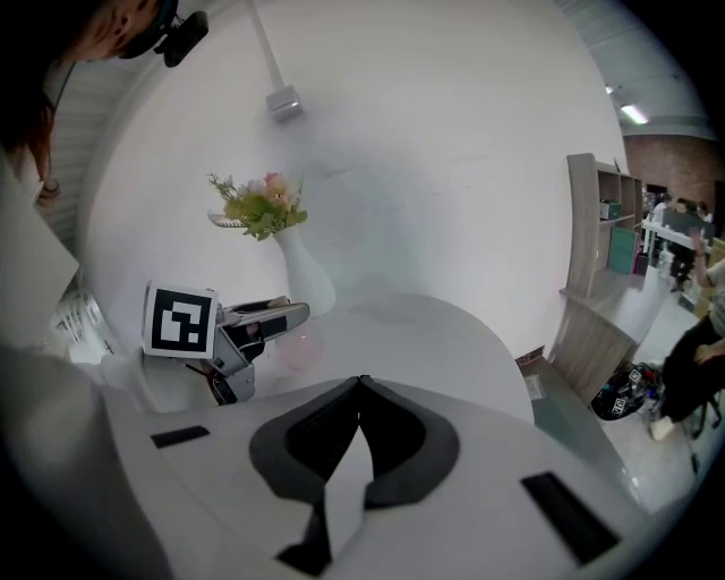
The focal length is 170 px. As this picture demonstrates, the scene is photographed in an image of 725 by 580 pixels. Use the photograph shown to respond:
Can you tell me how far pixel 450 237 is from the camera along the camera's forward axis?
471mm

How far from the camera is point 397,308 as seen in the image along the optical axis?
1.034 feet

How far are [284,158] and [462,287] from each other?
68.4 cm

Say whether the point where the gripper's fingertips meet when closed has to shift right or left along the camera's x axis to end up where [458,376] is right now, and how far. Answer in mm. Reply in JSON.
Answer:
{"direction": "right", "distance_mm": 108}

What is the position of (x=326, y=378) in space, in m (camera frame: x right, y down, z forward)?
(-0.047, 0.117, 0.210)

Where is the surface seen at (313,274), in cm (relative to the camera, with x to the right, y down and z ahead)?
(-10.2, -3.3, 34.5)

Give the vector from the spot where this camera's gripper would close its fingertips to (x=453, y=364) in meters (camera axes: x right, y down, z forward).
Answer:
(0.110, 0.030, 0.066)

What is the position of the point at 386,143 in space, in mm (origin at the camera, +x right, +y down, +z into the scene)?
(65, -395, 372)

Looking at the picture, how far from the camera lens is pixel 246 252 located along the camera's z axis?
0.50 metres

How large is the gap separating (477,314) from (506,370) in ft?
1.73

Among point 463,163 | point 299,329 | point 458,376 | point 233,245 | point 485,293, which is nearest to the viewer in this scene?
point 458,376

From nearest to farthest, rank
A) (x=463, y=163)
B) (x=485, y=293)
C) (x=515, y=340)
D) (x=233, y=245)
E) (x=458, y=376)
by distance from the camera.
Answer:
1. (x=458, y=376)
2. (x=463, y=163)
3. (x=233, y=245)
4. (x=485, y=293)
5. (x=515, y=340)

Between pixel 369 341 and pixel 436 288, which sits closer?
pixel 369 341

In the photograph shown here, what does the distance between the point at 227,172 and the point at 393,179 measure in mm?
516

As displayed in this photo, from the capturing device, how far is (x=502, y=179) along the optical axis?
386mm

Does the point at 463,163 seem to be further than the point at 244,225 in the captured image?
Yes

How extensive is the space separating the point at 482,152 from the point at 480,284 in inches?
16.85

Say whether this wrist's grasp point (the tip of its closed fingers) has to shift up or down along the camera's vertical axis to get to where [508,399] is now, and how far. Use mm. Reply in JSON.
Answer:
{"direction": "down", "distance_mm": 46}

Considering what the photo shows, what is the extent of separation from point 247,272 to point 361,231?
0.41 m

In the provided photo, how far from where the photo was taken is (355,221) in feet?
1.52

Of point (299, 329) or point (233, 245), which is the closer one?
point (299, 329)

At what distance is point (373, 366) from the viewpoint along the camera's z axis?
0.21 metres

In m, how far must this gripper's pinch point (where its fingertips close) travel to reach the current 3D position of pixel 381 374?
0.10

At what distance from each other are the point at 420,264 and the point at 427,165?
28.7cm

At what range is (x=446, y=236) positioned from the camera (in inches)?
18.52

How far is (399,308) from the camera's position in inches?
12.25

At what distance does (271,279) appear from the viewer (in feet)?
1.75
